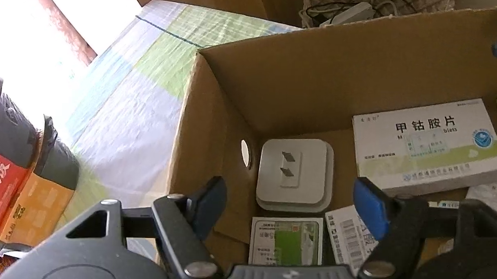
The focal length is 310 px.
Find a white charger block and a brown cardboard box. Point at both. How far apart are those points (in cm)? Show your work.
White charger block: at (296, 169), depth ≈ 23.8 cm
Brown cardboard box: at (293, 85), depth ≈ 22.4 cm
Gap across the image ≈ 6.5 cm
Depth gap = 23.8 - 22.4 = 1.4 cm
Distance = √(gap across the image² + depth gap²) = √(6.5² + 1.4²) = 6.6 cm
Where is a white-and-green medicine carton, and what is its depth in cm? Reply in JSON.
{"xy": [438, 147], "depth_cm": 21.7}
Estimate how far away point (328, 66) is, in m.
0.206
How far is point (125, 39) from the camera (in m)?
0.460
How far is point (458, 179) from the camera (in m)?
0.201
